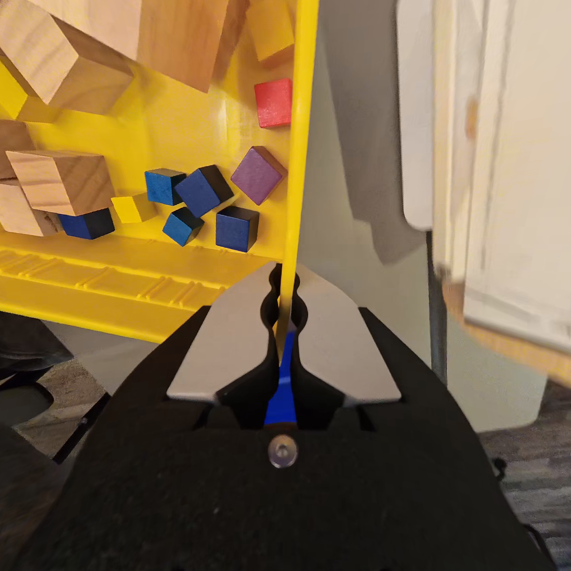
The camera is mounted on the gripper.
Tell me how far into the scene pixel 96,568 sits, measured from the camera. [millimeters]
36
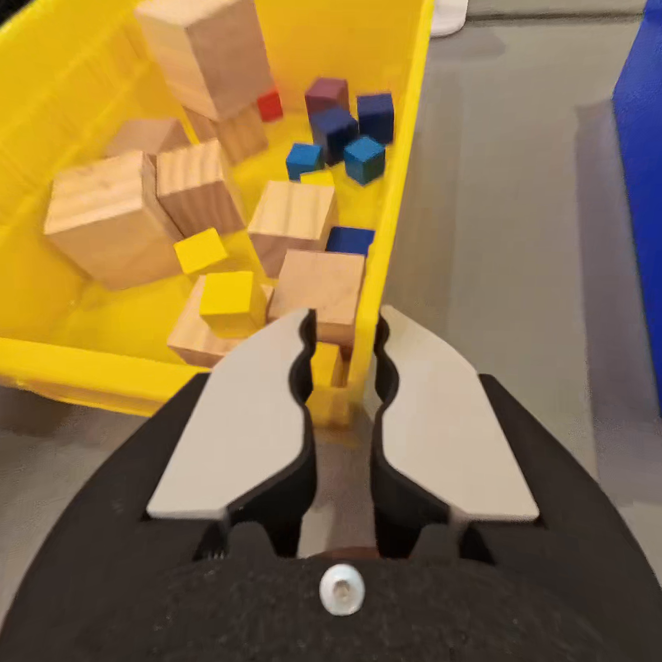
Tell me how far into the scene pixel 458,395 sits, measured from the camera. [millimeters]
86
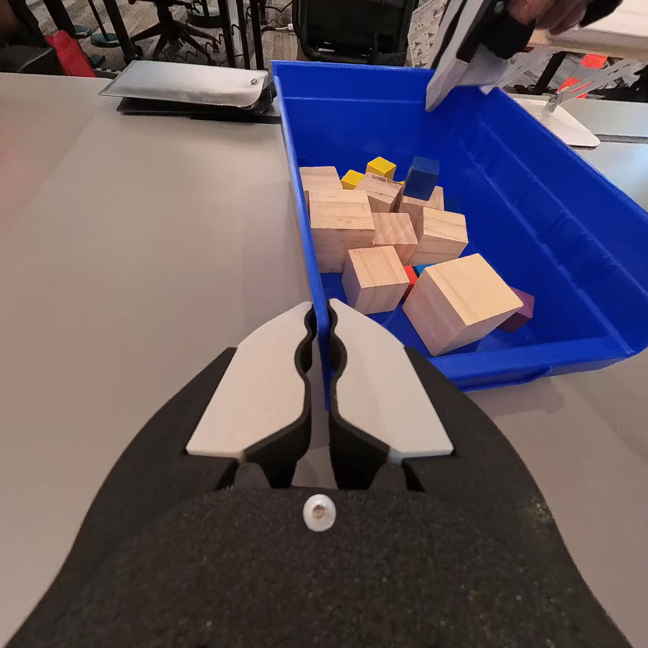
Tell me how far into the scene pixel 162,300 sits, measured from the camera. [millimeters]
223
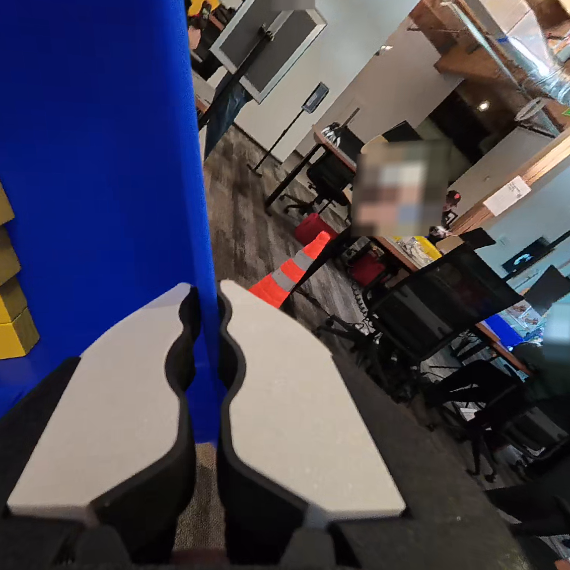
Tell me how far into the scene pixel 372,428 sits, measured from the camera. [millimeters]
80
